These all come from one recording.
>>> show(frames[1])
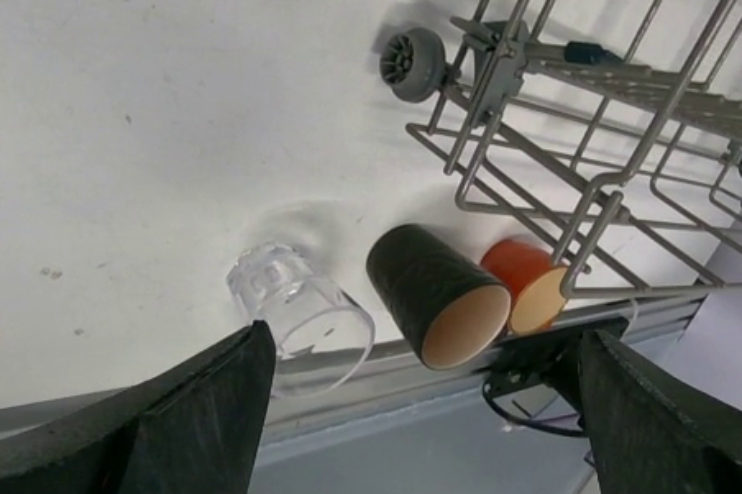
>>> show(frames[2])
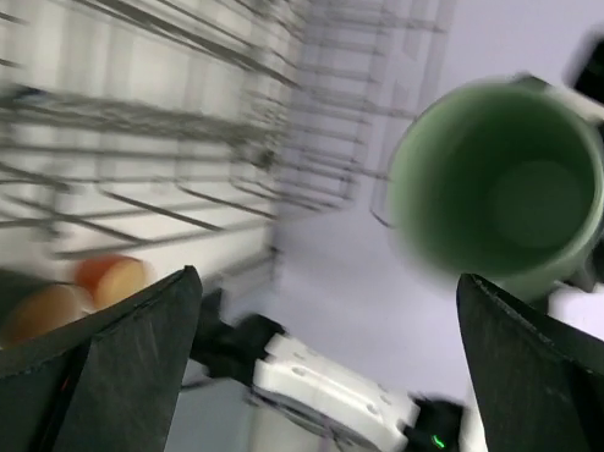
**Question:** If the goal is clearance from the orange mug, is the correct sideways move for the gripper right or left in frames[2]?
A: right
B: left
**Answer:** A

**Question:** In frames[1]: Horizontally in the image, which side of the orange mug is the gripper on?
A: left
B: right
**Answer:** A

